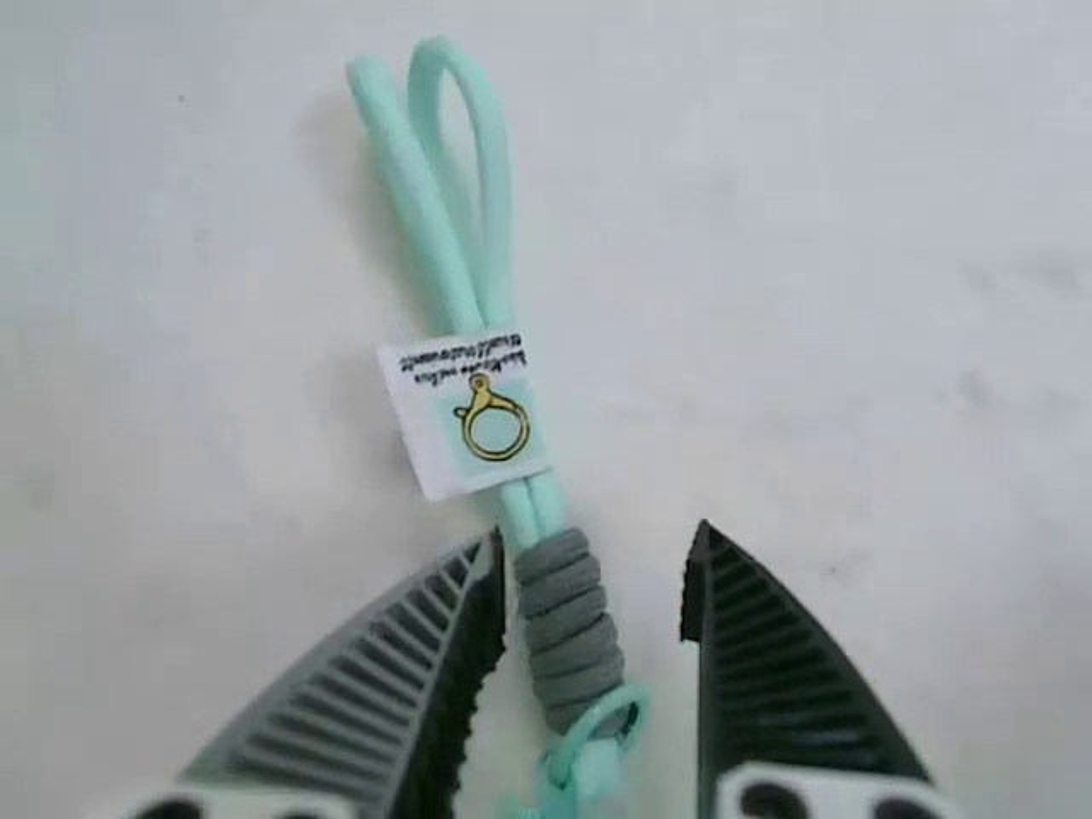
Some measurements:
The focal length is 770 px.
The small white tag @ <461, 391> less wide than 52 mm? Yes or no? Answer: yes
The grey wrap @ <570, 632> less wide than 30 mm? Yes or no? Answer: yes
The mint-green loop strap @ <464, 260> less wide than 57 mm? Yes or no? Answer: yes
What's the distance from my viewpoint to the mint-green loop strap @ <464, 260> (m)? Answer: about 0.155 m
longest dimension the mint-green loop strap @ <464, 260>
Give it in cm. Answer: about 5.4 cm
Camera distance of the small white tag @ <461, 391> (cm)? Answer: about 14.4 cm
